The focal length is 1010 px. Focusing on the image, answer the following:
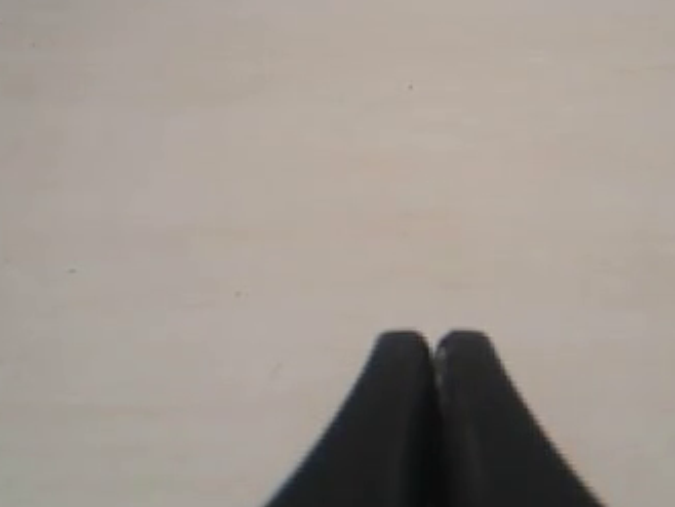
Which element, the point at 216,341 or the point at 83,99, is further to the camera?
the point at 83,99

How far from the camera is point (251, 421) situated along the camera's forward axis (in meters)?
0.332

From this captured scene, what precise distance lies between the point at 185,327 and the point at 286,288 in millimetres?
38

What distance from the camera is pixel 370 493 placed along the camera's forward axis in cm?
8.4

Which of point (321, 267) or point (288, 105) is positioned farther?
point (288, 105)

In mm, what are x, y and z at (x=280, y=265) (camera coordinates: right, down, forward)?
(-21, 4, 384)

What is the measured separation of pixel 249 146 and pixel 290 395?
0.141 m

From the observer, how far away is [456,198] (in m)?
0.407

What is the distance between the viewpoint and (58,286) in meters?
0.385

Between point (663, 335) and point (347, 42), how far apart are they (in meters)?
0.236

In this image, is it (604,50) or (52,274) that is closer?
(52,274)

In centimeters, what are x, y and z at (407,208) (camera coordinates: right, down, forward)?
(2.8, -1.8, 40.5)

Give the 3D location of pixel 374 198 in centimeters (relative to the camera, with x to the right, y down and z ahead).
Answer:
(1.5, -2.2, 41.1)

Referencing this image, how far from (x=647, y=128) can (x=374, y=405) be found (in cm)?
37.0

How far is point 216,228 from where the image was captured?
15.85 inches

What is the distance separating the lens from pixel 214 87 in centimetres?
48.0

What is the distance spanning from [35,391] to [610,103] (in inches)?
10.64

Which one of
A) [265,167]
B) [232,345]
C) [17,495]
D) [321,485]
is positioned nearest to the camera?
[321,485]

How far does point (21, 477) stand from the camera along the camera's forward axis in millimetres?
324

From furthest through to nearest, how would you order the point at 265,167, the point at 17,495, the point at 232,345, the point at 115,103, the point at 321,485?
the point at 115,103 > the point at 265,167 > the point at 232,345 > the point at 17,495 > the point at 321,485

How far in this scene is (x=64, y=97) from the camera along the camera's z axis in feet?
1.571

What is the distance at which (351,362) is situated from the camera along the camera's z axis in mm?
346

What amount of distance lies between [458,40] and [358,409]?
16.80 inches
